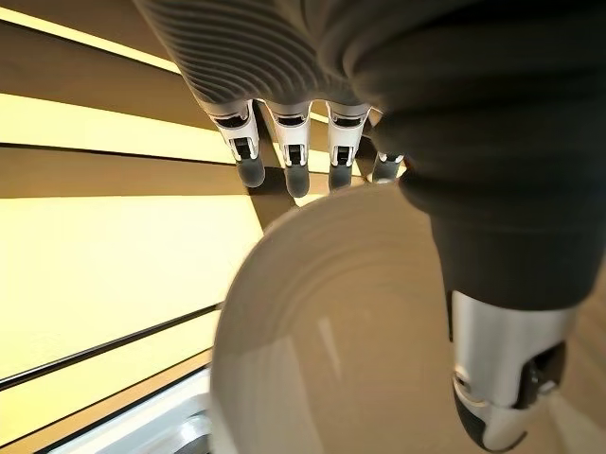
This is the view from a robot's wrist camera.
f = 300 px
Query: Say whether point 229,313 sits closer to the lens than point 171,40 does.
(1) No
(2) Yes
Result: 1
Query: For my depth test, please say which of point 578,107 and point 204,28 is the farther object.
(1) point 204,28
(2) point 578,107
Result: 1
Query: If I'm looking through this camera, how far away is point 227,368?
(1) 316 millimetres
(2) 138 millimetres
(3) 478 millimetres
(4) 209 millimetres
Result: 2
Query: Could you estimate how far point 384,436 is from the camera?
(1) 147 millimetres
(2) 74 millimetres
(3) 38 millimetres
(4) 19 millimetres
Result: 1
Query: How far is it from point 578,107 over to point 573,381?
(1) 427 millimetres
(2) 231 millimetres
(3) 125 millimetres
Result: 3
